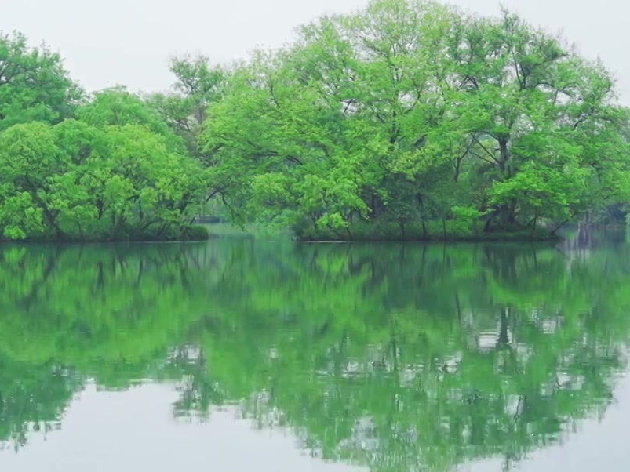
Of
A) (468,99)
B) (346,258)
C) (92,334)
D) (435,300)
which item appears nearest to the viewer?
(92,334)

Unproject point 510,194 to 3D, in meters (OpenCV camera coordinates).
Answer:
(9.56, -2.02, 51.64)

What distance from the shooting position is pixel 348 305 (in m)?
20.3

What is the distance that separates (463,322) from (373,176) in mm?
35231

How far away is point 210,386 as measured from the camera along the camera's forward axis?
11872 mm

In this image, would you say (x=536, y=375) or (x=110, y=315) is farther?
(x=110, y=315)

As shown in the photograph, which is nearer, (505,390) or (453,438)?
(453,438)

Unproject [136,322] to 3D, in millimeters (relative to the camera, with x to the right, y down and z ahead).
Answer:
(-2968, 1439, 17668)

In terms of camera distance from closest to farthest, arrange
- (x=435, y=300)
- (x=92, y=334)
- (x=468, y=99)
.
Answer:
1. (x=92, y=334)
2. (x=435, y=300)
3. (x=468, y=99)

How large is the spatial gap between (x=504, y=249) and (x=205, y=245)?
15.8 m

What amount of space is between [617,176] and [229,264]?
26592mm

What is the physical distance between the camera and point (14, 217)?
50.4 m

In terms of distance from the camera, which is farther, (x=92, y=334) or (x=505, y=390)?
(x=92, y=334)

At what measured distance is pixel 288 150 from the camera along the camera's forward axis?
5327 centimetres

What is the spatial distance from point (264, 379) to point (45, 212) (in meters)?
43.2

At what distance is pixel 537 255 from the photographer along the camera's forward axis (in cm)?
4099

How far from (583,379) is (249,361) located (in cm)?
408

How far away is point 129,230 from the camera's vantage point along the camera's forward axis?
55026 millimetres

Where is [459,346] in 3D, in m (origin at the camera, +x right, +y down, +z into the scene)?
(1.99, 1.52, 14.54)

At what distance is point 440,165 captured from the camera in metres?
53.0

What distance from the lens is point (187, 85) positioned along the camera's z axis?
68952 millimetres

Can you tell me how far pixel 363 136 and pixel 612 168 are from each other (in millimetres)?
13035

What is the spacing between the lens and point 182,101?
66.7m
